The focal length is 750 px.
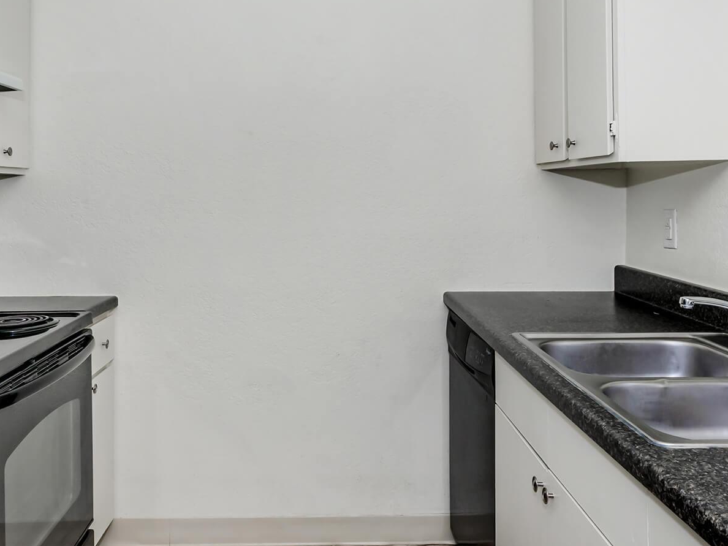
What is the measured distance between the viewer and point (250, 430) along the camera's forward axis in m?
2.71

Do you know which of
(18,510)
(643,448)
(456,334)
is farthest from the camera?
(456,334)

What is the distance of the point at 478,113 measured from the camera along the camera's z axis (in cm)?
268

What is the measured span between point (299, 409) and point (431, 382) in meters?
0.49

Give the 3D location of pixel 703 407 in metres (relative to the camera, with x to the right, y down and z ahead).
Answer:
(0.66, 0.26, 1.49)

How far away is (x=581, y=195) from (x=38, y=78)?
197 centimetres

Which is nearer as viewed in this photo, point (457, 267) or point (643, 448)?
point (643, 448)

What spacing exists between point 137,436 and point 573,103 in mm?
1867

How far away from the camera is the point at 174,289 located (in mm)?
2677

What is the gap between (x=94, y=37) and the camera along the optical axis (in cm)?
262

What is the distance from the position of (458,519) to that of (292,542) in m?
0.63

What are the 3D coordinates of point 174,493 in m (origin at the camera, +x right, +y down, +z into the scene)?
(-0.69, 0.80, 2.70)

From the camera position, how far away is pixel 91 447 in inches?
92.0

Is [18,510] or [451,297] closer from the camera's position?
[18,510]

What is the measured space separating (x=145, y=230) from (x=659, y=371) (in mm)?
1742

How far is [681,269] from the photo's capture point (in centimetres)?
227

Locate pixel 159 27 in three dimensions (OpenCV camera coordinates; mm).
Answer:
(-726, -866, 2634)

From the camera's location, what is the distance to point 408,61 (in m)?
2.67

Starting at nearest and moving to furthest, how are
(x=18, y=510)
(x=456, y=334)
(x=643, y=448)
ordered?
(x=643, y=448)
(x=18, y=510)
(x=456, y=334)

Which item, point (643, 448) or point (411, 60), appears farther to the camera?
point (411, 60)

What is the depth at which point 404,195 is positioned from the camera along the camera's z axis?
8.82 feet

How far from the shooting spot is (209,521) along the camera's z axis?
8.88 ft

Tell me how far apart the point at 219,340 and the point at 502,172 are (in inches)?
46.4
